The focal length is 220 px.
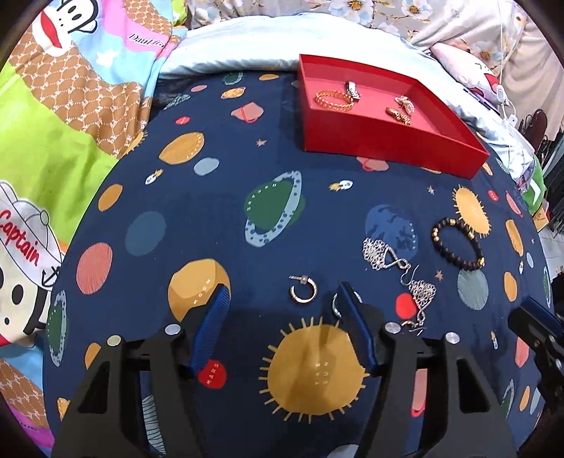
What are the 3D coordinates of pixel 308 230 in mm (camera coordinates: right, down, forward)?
(20, 1, 161)

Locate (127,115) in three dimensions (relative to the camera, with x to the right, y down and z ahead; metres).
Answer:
(-0.251, -0.185, 0.250)

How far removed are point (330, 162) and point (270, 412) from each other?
8.27 inches

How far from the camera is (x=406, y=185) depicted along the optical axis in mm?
190

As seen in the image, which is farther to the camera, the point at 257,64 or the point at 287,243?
the point at 257,64

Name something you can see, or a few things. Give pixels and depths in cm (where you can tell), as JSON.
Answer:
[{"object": "gold hoop earring", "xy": [303, 292]}, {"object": "gold bracelet", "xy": [333, 99]}, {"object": "dark bead bracelet", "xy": [458, 243]}, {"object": "red tray", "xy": [381, 141], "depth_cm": 18.5}]

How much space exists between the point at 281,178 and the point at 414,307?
0.501 feet

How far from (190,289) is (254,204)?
81mm

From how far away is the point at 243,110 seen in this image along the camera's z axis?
251 mm

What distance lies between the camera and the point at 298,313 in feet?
0.427

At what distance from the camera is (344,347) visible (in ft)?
0.390

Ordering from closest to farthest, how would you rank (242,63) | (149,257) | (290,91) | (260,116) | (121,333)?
1. (121,333)
2. (149,257)
3. (260,116)
4. (290,91)
5. (242,63)

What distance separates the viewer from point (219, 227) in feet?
0.523

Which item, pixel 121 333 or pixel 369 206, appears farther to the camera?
pixel 369 206

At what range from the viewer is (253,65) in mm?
313

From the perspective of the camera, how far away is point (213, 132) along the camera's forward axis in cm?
22.3

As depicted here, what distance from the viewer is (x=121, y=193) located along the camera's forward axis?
174 millimetres

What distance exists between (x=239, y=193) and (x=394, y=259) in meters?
0.136
